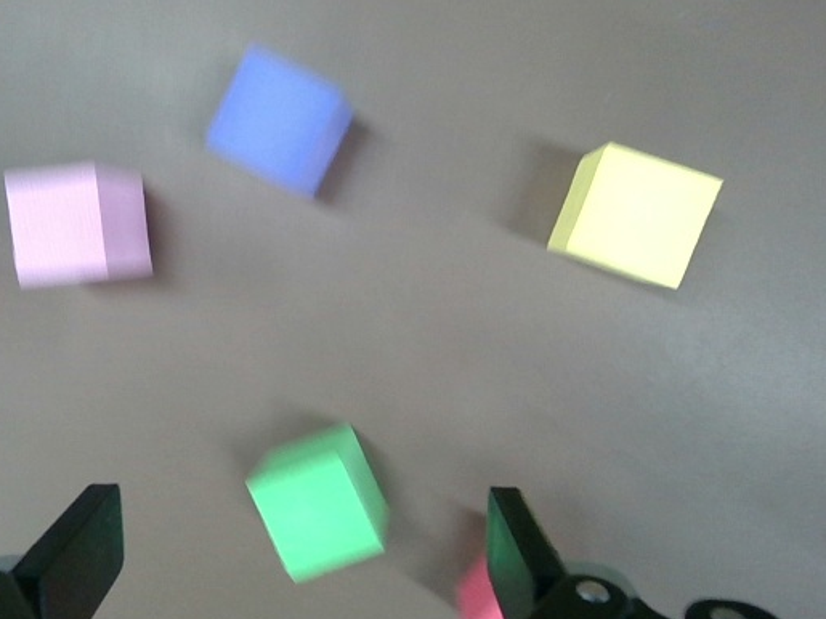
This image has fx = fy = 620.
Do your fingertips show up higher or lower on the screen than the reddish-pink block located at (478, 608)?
higher

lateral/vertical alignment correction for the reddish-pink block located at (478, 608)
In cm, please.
right 9.2cm, then down 14.9cm

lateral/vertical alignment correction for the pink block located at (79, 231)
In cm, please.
left 14.9cm, then up 7.7cm

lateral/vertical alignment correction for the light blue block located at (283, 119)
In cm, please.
left 2.4cm, then up 14.0cm

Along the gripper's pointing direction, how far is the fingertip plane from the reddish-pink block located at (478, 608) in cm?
19.6cm

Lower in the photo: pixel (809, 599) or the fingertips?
pixel (809, 599)

